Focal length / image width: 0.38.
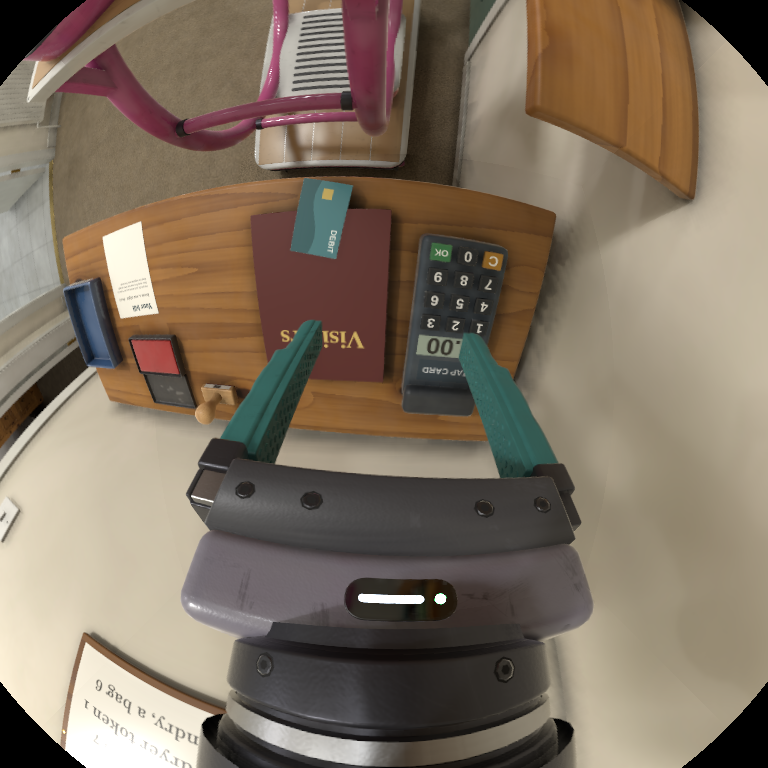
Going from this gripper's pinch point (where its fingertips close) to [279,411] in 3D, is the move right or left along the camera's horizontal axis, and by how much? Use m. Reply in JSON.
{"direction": "left", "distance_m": 0.042}

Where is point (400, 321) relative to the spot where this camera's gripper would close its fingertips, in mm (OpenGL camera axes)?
(16, 53, -199)

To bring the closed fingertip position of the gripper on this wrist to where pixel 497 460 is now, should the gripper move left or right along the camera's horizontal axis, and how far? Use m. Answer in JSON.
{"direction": "right", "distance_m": 0.038}

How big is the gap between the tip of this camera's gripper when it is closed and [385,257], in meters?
0.176

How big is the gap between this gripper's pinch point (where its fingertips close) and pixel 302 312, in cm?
21.0

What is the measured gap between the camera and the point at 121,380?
1.403 feet

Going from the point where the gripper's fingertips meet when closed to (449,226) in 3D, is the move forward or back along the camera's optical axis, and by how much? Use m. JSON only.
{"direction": "forward", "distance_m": 0.129}

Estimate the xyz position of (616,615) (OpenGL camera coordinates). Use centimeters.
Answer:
(21.6, -21.5, -14.7)

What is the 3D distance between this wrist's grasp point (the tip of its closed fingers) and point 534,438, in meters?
0.100

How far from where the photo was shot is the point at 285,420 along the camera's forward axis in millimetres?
106

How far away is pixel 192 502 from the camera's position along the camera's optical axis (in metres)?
0.061

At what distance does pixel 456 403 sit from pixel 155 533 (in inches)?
18.29

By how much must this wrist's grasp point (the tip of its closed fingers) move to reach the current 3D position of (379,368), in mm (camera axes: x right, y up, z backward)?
(-11, -6, -215)

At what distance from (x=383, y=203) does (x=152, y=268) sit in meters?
0.342

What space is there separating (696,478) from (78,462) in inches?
33.83

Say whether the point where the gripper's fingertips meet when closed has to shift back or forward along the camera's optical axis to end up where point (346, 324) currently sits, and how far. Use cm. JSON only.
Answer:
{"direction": "forward", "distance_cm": 18.1}

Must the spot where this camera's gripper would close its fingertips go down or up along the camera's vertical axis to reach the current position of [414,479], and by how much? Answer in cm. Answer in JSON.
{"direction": "down", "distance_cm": 4.7}

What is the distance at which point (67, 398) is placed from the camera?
45.4 cm

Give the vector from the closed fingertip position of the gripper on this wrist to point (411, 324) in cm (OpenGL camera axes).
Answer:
(2.7, 4.4, -17.2)

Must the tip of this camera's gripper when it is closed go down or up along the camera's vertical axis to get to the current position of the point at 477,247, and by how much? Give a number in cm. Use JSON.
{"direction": "up", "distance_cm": 11.9}
